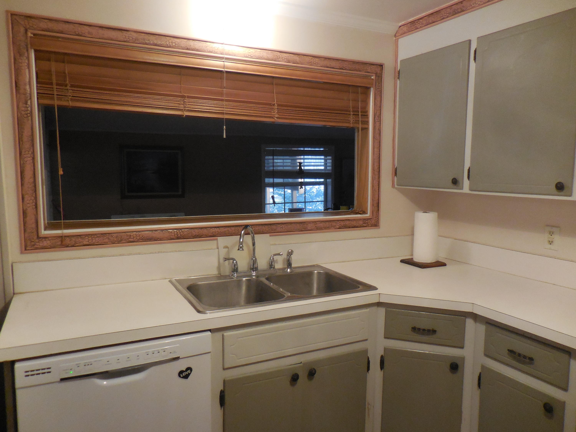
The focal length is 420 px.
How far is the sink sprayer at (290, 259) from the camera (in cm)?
222.0
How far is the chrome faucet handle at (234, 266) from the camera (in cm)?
208.7
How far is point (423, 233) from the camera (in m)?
2.36
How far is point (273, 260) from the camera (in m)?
2.17
